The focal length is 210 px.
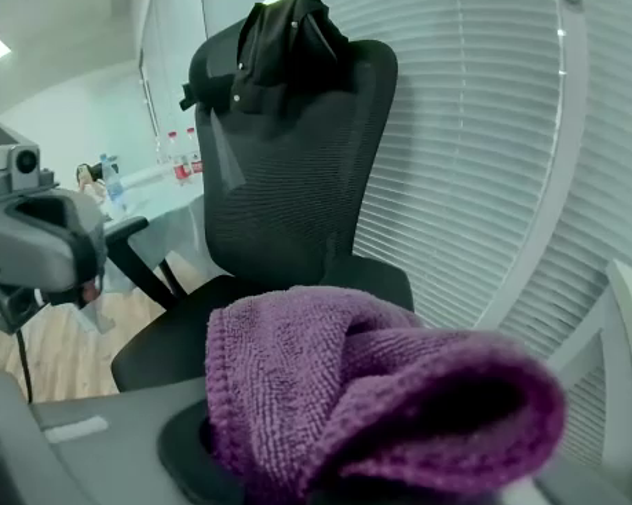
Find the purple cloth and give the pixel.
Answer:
[373, 396]

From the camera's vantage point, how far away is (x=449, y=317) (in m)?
0.453

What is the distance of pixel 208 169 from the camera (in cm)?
51.6

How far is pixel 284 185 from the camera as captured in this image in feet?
1.402

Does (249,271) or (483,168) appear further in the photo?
(249,271)

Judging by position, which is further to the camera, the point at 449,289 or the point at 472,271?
the point at 449,289

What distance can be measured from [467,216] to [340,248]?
0.252 metres

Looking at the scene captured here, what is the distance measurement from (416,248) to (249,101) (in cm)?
47.0

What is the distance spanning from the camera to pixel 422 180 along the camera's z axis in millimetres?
387

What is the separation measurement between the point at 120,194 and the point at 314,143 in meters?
0.880

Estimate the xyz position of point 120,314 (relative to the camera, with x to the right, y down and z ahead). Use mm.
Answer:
(-1439, 454, 1121)

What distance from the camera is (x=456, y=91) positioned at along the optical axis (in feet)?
0.863

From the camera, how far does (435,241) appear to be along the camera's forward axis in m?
0.418

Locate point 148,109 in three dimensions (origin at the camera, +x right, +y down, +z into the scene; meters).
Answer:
(-2.707, -2.411, 2.397)

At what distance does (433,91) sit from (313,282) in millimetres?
453

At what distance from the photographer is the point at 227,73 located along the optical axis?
1.176 ft

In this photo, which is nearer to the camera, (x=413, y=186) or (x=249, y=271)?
(x=413, y=186)

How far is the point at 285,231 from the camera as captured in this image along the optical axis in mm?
459
